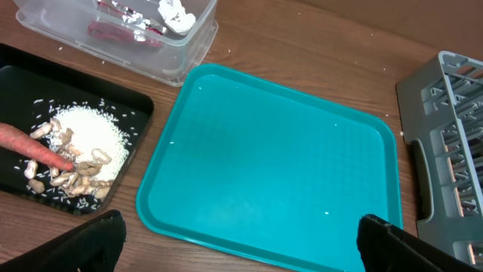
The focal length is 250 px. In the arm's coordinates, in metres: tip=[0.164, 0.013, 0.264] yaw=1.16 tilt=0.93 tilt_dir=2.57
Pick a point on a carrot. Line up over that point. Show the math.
Carrot: pixel (17, 142)
Spot straight below the gripper: (196, 247)
Error right in the image: about -0.243 m
Error up in the image: about 0.118 m
Image right, in the arm's axes = (cos(yaw), sin(yaw)) = (cos(1.16), sin(1.16)) = (0.399, 0.917)
Image up, in the arm's axes = (-sin(yaw), cos(yaw)) = (-0.917, 0.399)
Move = error right * image right + error up * image up = -0.243 * (0.399, 0.917) + 0.118 * (-0.917, 0.399) = (-0.205, -0.176) m
Goal = tip + move = (0.164, 0.013) + (-0.205, -0.176) = (-0.041, -0.163) m
Length of the move = sqrt((-0.205)^2 + (-0.176)^2) = 0.270 m
Lined up to begin with (within 0.02 m)? 0.270 >= 0.02, so no
